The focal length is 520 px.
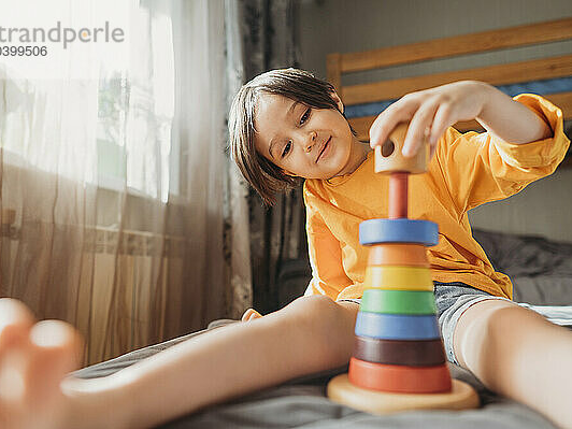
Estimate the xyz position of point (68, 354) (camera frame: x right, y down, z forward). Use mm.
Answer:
(-158, 102, 383)

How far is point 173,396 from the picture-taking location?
1.51 feet

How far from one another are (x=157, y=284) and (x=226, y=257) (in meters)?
0.44

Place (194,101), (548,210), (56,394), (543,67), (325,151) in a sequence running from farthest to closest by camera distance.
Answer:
(548,210)
(543,67)
(194,101)
(325,151)
(56,394)

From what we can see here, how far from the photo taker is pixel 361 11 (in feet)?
10.7

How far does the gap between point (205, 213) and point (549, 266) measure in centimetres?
158

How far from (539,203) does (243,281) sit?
6.29 ft

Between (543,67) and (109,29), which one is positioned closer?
(109,29)

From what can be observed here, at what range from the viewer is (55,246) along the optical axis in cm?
116

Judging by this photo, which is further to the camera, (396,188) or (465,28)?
(465,28)

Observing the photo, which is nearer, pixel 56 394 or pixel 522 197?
pixel 56 394

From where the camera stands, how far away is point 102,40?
4.38 feet

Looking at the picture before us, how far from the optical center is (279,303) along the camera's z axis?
231 cm

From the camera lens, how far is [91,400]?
1.39 feet

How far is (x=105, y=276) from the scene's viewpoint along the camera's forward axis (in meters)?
1.35

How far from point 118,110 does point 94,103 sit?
11cm

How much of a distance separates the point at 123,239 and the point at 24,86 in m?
0.45

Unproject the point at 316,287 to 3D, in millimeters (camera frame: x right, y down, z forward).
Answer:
(64, 153, 1098)

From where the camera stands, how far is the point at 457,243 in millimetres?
950

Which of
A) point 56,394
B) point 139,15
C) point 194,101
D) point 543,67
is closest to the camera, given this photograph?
point 56,394

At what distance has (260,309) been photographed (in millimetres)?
2298

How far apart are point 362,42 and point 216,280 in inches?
81.6

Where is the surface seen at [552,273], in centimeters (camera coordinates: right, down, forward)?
(113, 25, 223)
